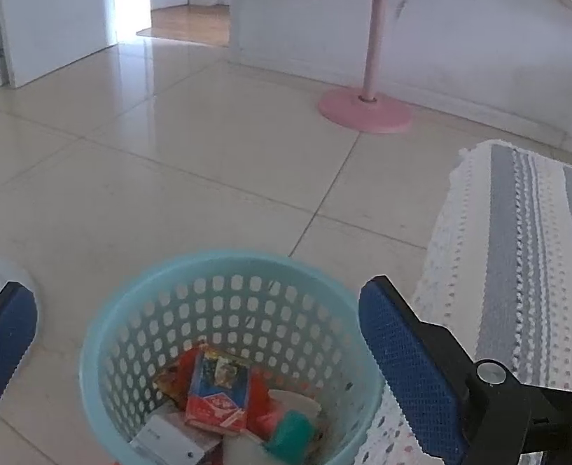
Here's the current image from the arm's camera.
1. Based on this photo, what's the distance between the basket near x=230, y=377 and pixel x=270, y=169 (meters)?
approximately 0.86m
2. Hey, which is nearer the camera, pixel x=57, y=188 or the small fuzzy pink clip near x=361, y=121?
This image doesn't seem to have a small fuzzy pink clip in it.
